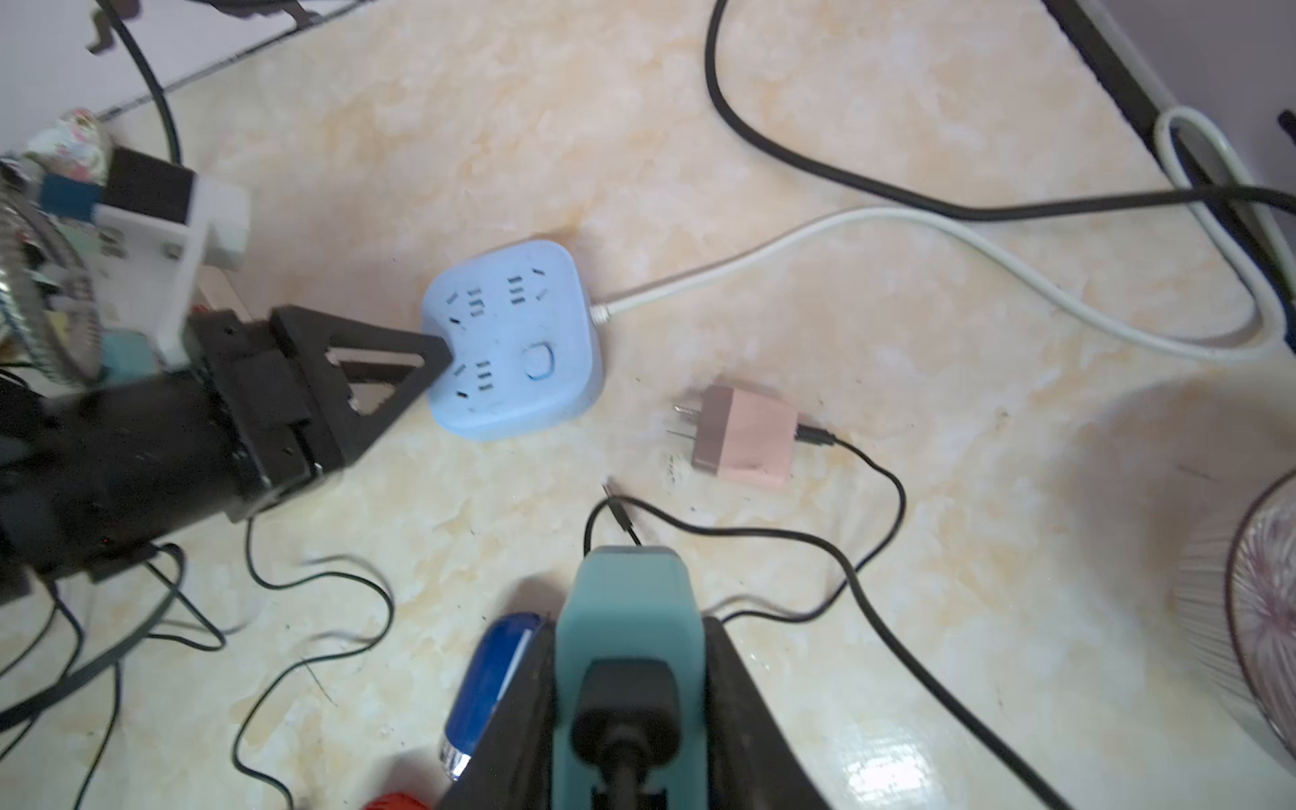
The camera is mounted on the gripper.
The real-world width of the pink plug at column 746, row 438 is close to 4.7 cm.
A straight line from the tabletop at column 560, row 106 to the teal plug at column 624, row 590 would be 33.8 cm long.
Measured from the camera, the pale blue power strip is 25.2 cm away.
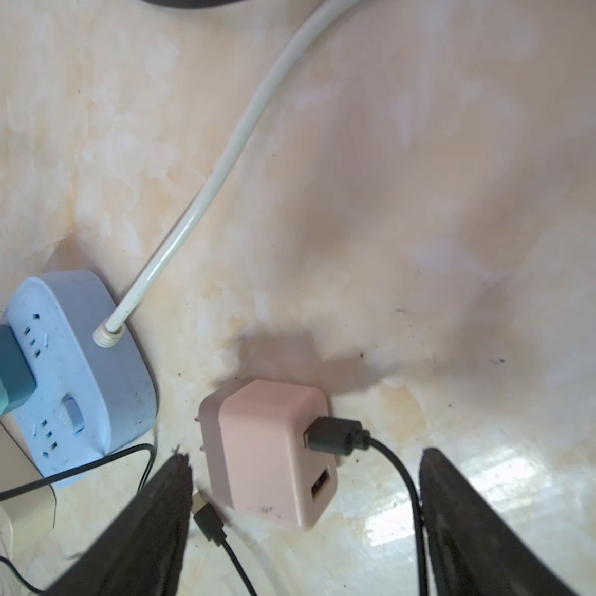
The real-world width of the pink adapter is close to 5.5 cm.
Measured from the camera, the pink adapter is 12.2 cm away.
